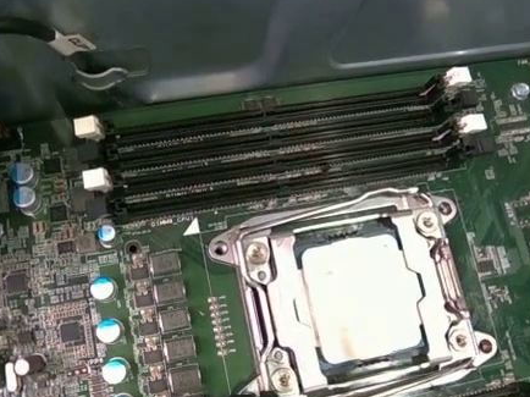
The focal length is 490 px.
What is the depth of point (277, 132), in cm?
19.4
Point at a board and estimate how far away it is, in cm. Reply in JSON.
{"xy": [524, 257], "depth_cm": 19.8}
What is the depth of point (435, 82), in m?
0.20
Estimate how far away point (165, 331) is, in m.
0.17
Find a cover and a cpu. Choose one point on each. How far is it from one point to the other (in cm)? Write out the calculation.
Cover: pixel (261, 280), depth ~ 18.1 cm
Cpu: pixel (359, 293), depth ~ 17.9 cm
Gap in the image plane ~ 3.6 cm
Depth gap = 18.1 - 17.9 = 0.2 cm
Straight-line distance = sqrt(gap in the image plane**2 + depth gap**2) = sqrt(3.6**2 + 0.2**2) = 3.6 cm
